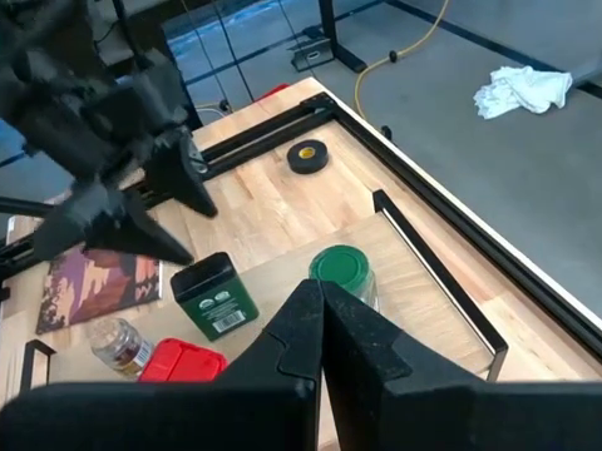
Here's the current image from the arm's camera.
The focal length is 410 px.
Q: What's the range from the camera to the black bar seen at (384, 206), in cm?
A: It's about 45.2 cm away.
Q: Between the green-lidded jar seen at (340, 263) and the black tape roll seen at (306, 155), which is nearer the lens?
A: the green-lidded jar
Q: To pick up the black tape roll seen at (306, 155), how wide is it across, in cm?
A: 7.7 cm or so.
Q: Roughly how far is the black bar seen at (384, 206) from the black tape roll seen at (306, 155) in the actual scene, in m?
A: Straight line: 0.337 m.
